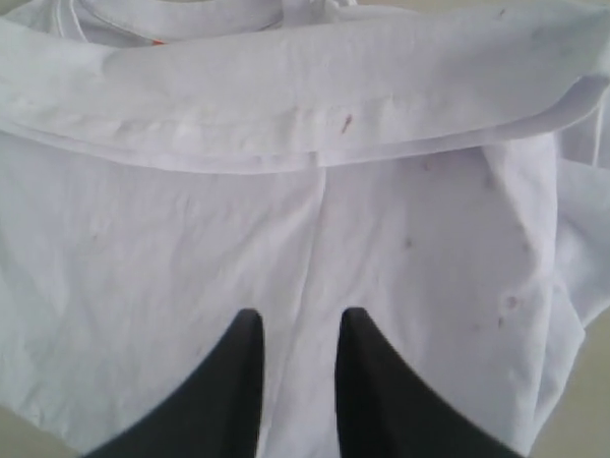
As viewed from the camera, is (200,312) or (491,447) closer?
(491,447)

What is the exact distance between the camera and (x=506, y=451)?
0.067m

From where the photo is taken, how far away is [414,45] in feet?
0.648

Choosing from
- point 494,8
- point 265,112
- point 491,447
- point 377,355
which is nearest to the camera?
point 491,447

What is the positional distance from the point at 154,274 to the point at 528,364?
0.208 metres

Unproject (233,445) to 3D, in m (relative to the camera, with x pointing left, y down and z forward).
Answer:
(0.010, 0.031, 0.073)

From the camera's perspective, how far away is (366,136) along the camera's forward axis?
0.709ft

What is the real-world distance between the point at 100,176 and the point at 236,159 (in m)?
0.120

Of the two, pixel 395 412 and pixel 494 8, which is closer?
pixel 395 412

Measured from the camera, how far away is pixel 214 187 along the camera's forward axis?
0.288 meters

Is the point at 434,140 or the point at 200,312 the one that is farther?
the point at 200,312

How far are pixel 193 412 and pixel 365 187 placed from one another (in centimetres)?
17.2

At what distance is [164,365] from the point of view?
0.296 meters

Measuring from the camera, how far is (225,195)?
283mm

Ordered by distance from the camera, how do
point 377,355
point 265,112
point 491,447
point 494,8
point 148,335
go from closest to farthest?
point 491,447 < point 377,355 < point 494,8 < point 265,112 < point 148,335

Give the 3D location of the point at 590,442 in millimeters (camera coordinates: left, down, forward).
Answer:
(-113, 84, 204)

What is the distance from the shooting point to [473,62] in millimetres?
185

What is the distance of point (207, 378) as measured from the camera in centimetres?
8.5

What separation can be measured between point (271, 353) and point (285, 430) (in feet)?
0.124

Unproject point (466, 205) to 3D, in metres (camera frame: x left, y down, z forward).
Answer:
(-0.065, -0.010, 0.204)

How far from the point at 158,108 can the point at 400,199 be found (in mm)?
151

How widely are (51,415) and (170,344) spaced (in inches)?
4.28

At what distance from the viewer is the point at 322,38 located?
227 millimetres
